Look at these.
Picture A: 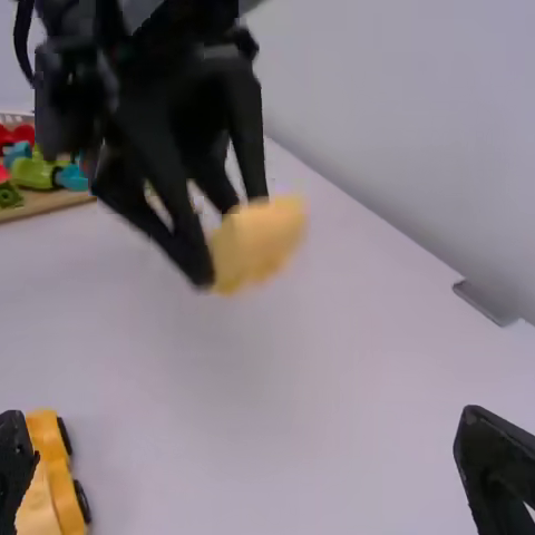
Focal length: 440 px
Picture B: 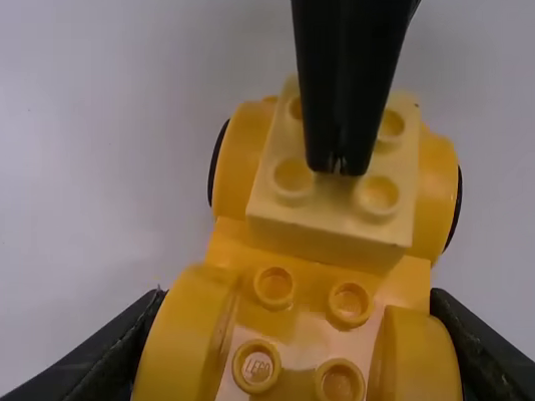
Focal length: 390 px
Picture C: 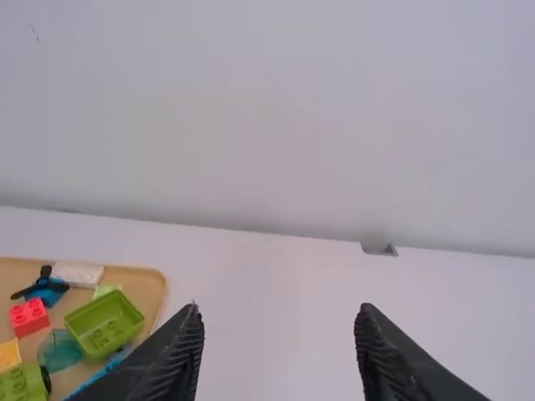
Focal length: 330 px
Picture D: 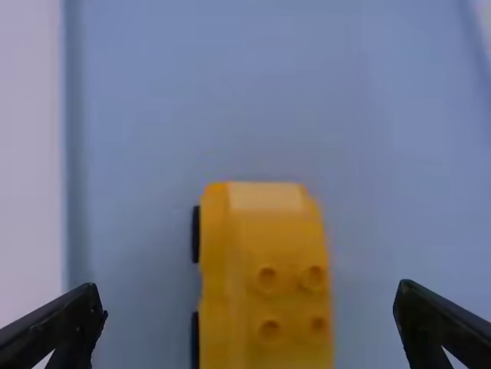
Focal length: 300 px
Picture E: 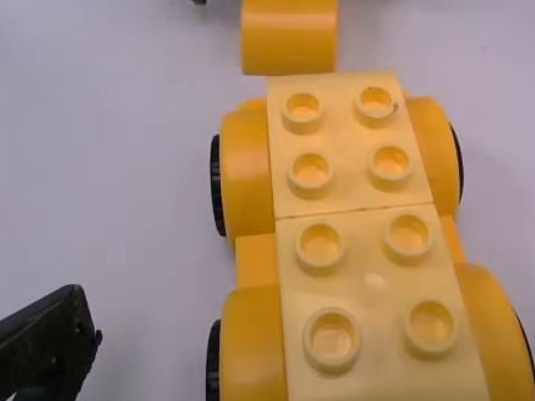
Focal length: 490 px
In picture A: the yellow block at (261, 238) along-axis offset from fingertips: 8.4 centimeters
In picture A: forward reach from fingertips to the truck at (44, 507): 8.5 centimeters
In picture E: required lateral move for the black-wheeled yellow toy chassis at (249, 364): Left
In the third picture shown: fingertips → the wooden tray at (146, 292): 40.1 centimeters
